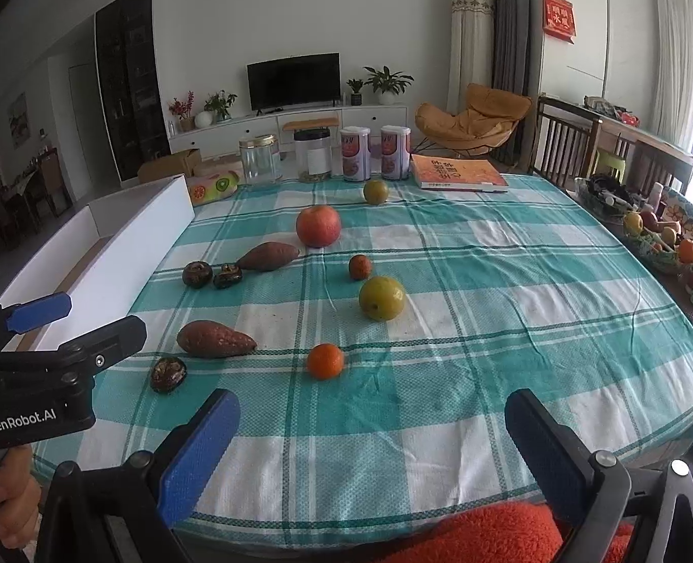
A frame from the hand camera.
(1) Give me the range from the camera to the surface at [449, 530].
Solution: 16.5cm
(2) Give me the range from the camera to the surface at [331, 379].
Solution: 29.0cm
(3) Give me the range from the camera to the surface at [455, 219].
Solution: 52.4cm
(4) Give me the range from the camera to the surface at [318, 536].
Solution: 17.9cm
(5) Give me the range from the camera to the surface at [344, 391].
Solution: 27.8cm
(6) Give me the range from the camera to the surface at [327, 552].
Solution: 18.1cm
